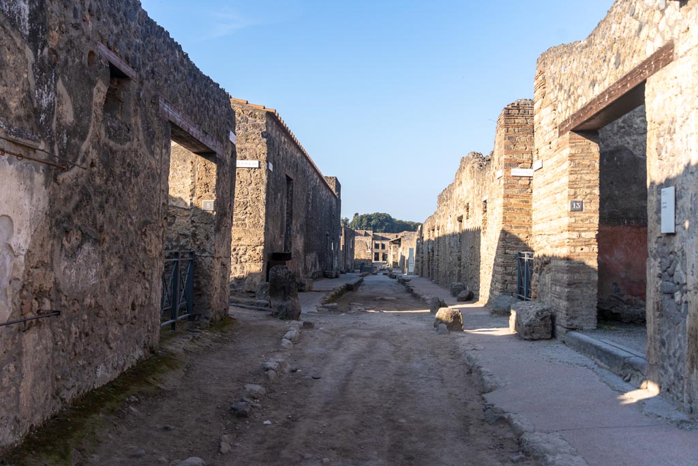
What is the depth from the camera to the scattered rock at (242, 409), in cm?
423.4
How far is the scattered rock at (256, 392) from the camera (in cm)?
473.8
